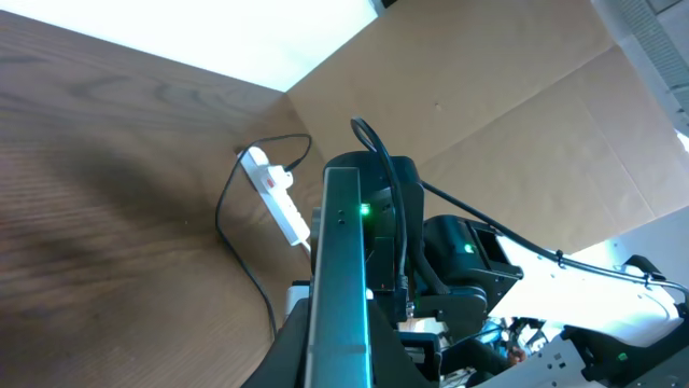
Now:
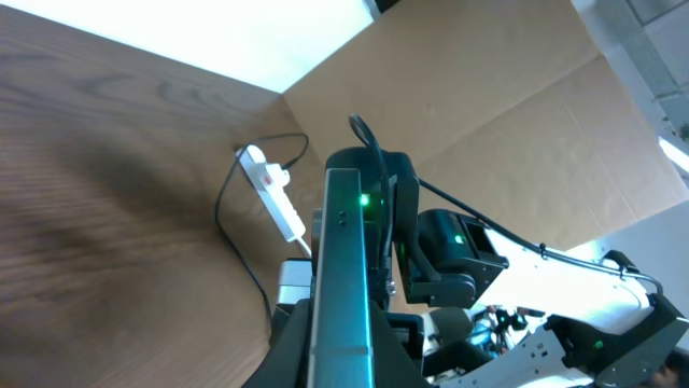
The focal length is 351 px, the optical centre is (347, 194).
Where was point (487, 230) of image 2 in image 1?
[499, 237]
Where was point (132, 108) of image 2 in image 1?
[129, 111]
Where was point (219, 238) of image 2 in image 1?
[219, 244]
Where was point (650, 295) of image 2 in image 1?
[679, 305]
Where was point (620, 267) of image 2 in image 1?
[645, 275]
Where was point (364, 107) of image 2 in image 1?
[368, 104]
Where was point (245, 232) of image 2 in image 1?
[248, 236]
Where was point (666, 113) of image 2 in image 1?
[681, 105]
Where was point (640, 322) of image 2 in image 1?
[667, 335]
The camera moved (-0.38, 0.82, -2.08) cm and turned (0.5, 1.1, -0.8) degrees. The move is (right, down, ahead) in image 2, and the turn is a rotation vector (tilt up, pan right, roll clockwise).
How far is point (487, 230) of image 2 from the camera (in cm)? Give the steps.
Match in image 1: (499, 237)
Lens distortion: small
With the camera's turn undone = (499, 237) rotated by (-0.5, -1.1, 0.8) degrees = (491, 242)
Parallax in y = 242 - 230 = 12 px
Pixels from centre = 242 - 194 = 48 px
Depth = (focal length * move down - pixels from centre * move ahead) / parallax = (351 * 0.82 - 48 * (-2.08)) / 12 = (287.82 - (-99.84)) / 12 = 387.66 / 12 = 32.3 cm
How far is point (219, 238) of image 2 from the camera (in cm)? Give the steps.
Match in image 1: (219, 244)
Lens distortion: small
With the camera's turn undone = (219, 244) rotated by (-0.5, -1.1, 0.8) degrees = (210, 246)
Parallax in x = 210 - 219 = -9 px, too small to triangulate
Depth ~ 52.6 cm
